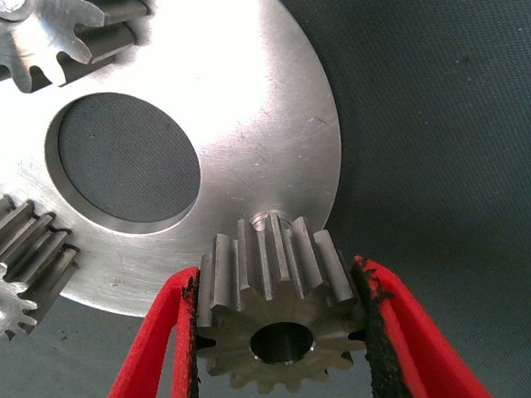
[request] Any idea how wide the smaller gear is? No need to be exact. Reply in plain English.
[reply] To fit around the smaller gear, the fingers should spread 4 cm.
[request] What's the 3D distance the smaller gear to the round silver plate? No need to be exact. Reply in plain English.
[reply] In the real scene, the smaller gear and the round silver plate are separated by 6 cm, point to point.
